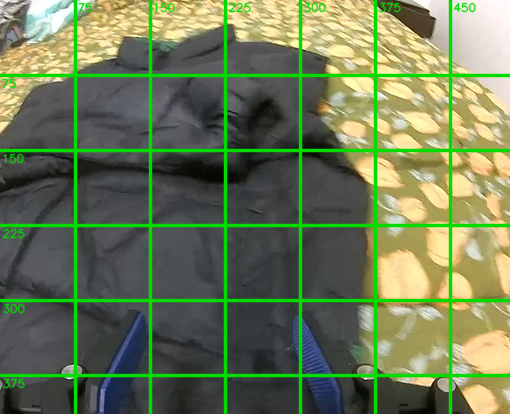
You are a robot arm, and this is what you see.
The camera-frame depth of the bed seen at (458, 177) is 10.4 inches.
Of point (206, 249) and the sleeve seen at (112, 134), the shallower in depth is point (206, 249).
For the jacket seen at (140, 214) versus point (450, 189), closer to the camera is the jacket seen at (140, 214).
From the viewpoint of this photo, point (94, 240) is 7.0 inches away.
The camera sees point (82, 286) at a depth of 6.2 inches.
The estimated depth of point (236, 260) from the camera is 6.7 inches.
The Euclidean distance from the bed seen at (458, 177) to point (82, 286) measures 14.6 inches.
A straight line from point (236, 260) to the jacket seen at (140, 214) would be 3.1 inches long.
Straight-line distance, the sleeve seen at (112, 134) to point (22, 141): 5.6 inches.
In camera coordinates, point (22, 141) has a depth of 9.9 inches.
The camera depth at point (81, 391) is 2.2 inches.
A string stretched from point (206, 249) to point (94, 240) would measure 3.2 inches.
